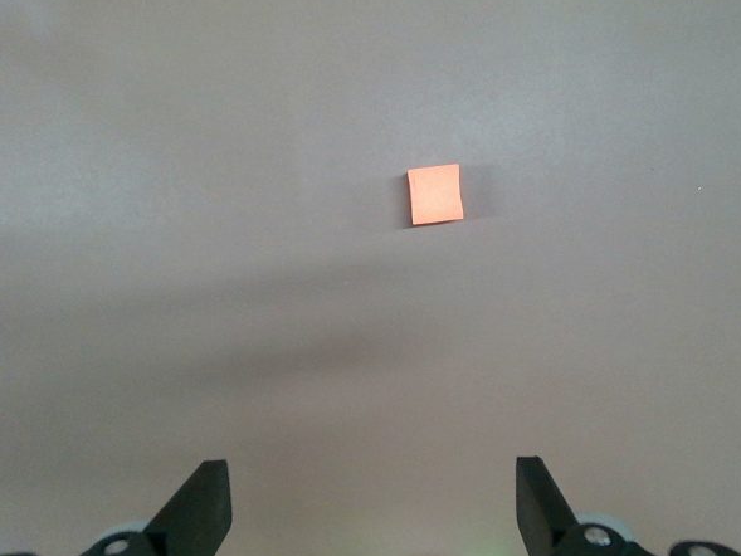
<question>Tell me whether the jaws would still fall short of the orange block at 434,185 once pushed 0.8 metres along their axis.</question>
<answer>nope</answer>
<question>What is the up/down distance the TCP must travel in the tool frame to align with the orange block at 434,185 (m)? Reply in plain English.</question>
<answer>The gripper's vertical error to the orange block at 434,185, expressed in its own frame, is 0.130 metres up.</answer>
